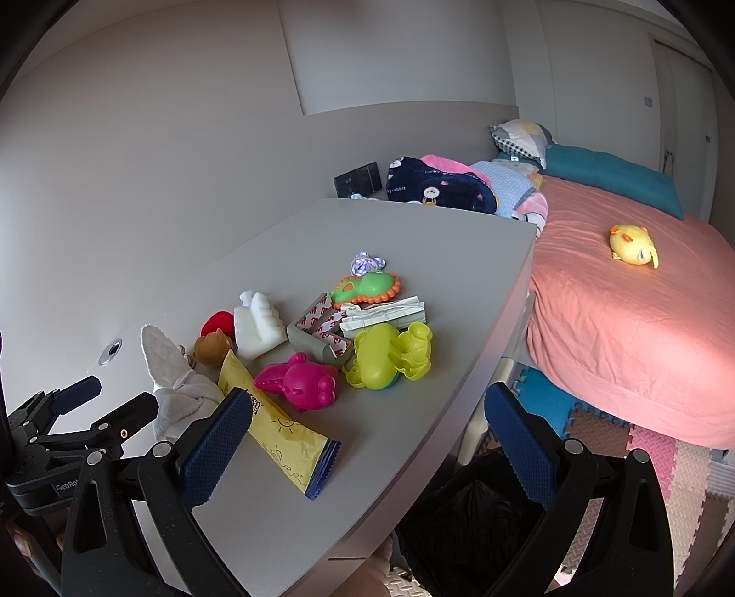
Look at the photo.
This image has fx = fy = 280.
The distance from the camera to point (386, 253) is 37.7 cm.
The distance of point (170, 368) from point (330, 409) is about 14.2 cm.
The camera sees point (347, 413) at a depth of 20.3 cm.
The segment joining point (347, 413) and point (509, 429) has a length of 14.0 cm.
